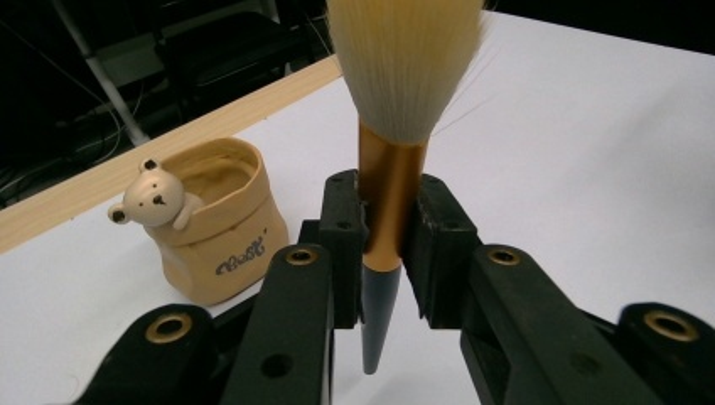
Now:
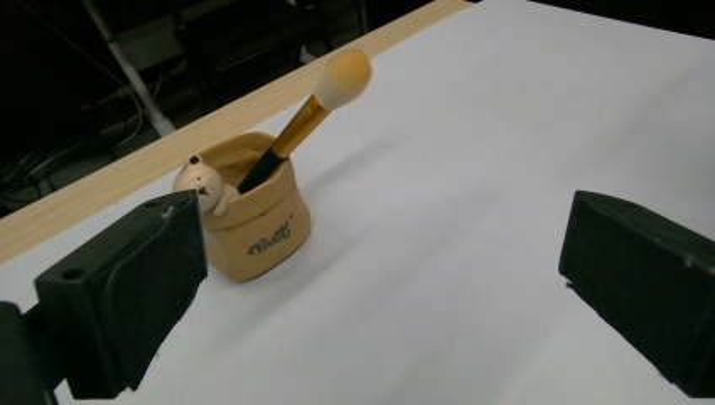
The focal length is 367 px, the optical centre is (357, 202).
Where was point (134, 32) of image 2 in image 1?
[113, 48]
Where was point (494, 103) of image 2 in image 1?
[483, 113]
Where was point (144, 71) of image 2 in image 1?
[123, 88]
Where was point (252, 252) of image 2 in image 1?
[220, 271]
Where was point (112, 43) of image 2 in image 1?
[90, 58]
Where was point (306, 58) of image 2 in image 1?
[289, 73]
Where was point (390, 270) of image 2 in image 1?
hidden
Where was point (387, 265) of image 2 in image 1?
hidden
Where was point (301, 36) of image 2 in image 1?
[285, 52]
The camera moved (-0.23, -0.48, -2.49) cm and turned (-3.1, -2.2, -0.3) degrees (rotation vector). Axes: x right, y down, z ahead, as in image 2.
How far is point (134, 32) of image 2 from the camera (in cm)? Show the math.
Match in image 1: (113, 48)
Lens distortion: small
Corrected for the turn = (113, 48) rotated by (3.1, 2.2, 0.3) degrees = (128, 27)
Shift in x = 128 - 134 = -6 px, too small to triangulate
Depth ≈ 132.7 cm
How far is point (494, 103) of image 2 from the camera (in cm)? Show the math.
Match in image 1: (483, 113)
Lens distortion: small
Corrected for the turn = (483, 113) rotated by (3.1, 2.2, 0.3) degrees = (502, 91)
Shift in y = 91 - 103 = -12 px
Pixels from centre = 91 - 202 = -111 px
Depth = (focal length · move down - pixels from centre · move ahead) / shift = (367 · (-0.48) - (-111) · (-2.49)) / (-12) = (-176.16 - 276.39) / (-12) = -452.55 / (-12) = 37.7 cm
